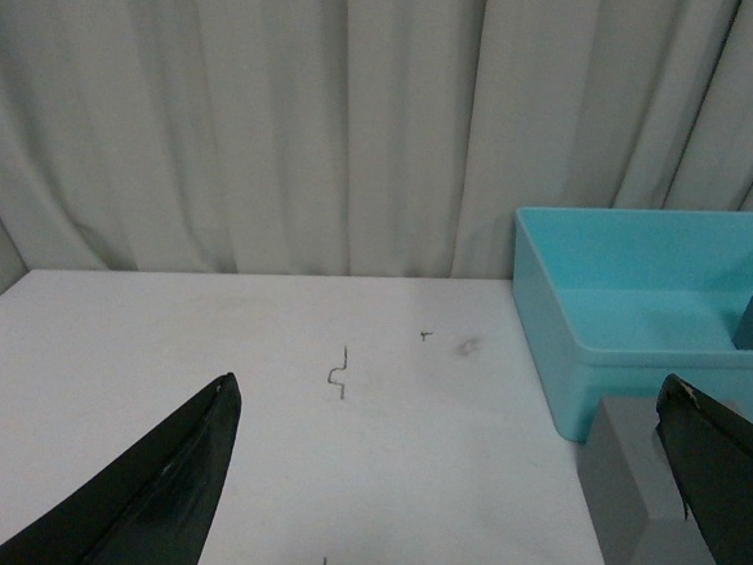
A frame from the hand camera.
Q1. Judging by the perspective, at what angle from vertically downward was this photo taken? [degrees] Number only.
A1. 57

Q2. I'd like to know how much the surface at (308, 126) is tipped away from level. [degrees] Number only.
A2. 85

